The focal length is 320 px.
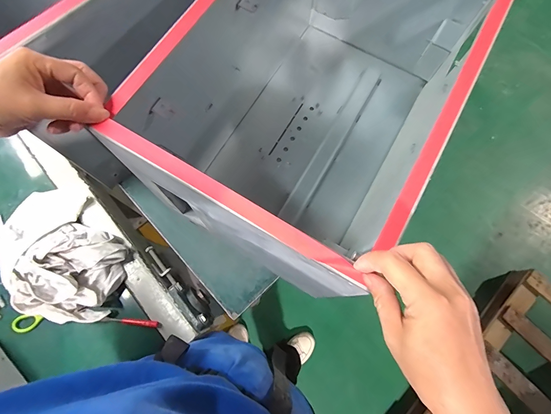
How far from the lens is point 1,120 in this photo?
25.8cm

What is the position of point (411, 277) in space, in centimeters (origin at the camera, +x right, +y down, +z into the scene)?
(8.9, 4.6, 20.7)

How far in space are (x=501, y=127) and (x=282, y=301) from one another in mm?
1303

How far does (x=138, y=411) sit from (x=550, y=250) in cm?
167.9

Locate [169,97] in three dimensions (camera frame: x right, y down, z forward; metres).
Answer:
(-0.165, -0.170, 0.491)

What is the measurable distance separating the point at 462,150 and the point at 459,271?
582 millimetres

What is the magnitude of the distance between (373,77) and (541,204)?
1263mm

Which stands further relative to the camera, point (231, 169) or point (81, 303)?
point (231, 169)

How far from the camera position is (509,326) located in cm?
114.2

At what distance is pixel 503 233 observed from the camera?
4.460 feet

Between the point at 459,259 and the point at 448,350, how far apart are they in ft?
4.475

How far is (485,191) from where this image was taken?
4.726 feet

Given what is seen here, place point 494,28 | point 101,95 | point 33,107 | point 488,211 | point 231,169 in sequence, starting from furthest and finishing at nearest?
point 488,211 → point 231,169 → point 494,28 → point 101,95 → point 33,107

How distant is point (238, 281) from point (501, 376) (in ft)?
3.547

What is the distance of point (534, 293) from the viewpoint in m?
1.175

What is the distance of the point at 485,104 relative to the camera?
5.088 feet

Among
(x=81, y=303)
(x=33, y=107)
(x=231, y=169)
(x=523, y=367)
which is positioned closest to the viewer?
(x=33, y=107)

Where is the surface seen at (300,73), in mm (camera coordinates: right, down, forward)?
(55, -298, 702)

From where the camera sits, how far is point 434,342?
19.1 cm

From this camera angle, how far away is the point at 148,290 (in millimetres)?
540

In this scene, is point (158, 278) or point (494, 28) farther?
point (158, 278)

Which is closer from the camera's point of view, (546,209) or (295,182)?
(295,182)

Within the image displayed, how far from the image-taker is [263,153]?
0.635m
